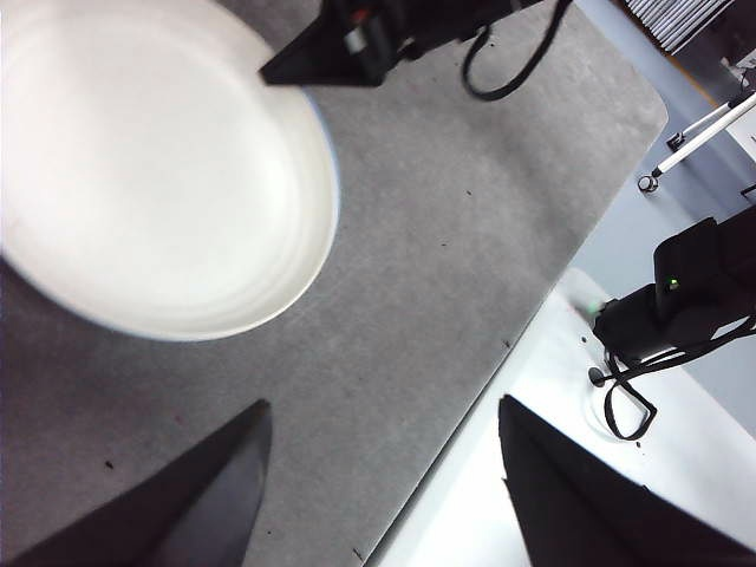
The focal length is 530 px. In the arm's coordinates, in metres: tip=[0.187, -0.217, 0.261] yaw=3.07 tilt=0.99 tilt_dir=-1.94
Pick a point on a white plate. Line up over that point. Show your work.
White plate: at (148, 177)
Where the gripper would land: (218, 545)
Gap right in the picture ≈ -0.081 m
Gap up in the picture ≈ 0.179 m
Picture right, in the arm's axes = (cos(yaw), sin(yaw)) = (cos(3.07), sin(3.07)) = (-0.997, 0.072)
Picture up, in the arm's axes = (-sin(yaw), cos(yaw)) = (-0.072, -0.997)
Move = gap right * picture right + gap up * picture up = -0.081 * (-0.997, 0.072) + 0.179 * (-0.072, -0.997) = (0.068, -0.184) m
New position = tip + move = (0.187, -0.217) + (0.068, -0.184) = (0.255, -0.401) m
Distance to move = sqrt(0.068^2 + (-0.184)^2) = 0.196 m
Already lined up (within 0.02 m)? 0.196 >= 0.02, so no
